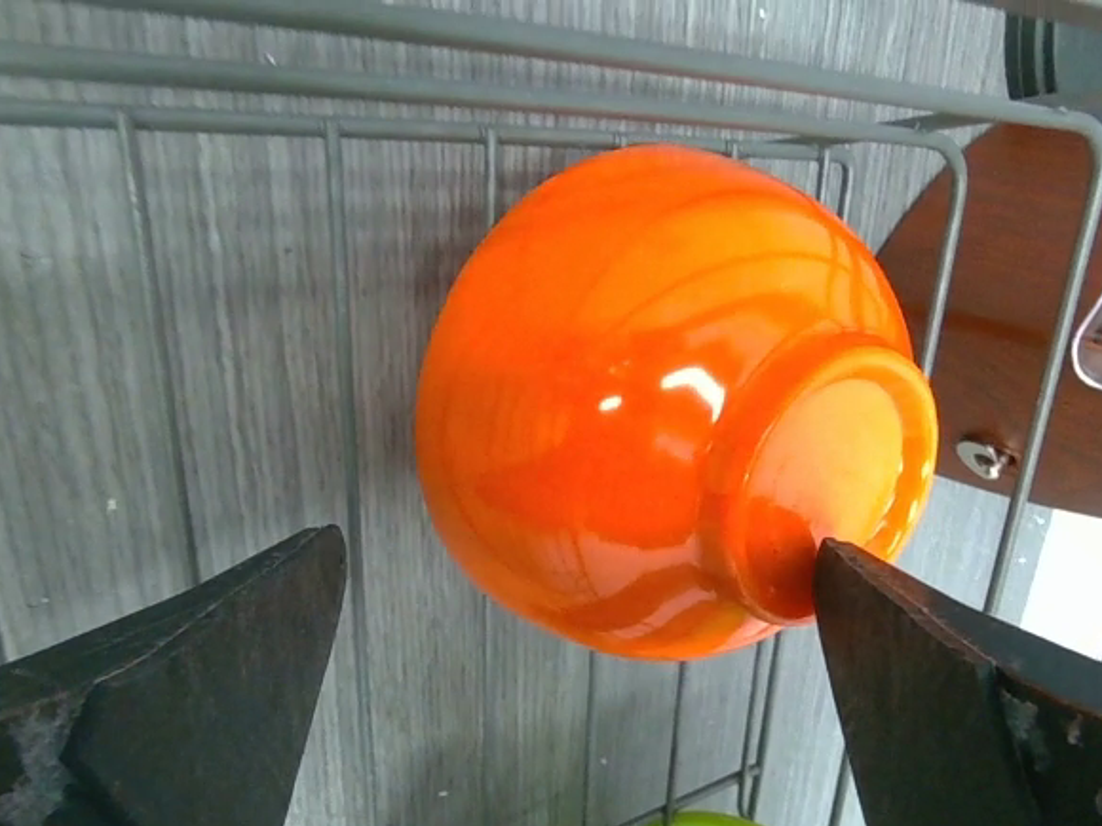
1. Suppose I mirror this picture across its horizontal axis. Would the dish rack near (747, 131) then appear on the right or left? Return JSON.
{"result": "right"}
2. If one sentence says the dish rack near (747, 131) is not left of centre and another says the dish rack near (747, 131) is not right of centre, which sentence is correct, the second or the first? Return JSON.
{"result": "the first"}
